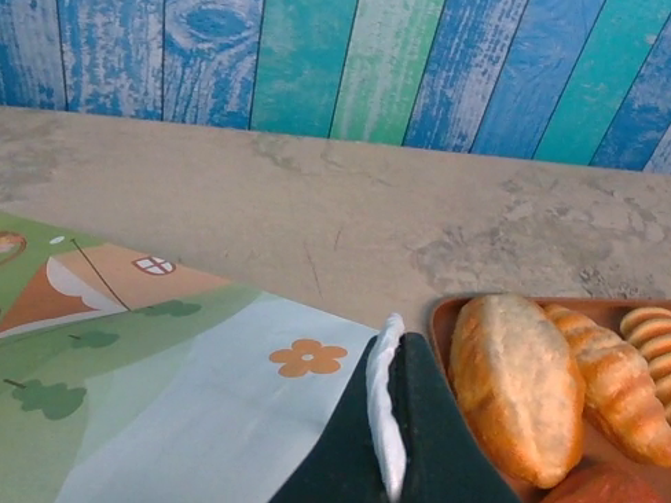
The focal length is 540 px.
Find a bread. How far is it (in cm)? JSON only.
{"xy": [514, 375], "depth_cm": 36.2}
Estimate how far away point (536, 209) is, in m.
0.62
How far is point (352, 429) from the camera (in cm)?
6.3
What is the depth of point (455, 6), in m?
0.59
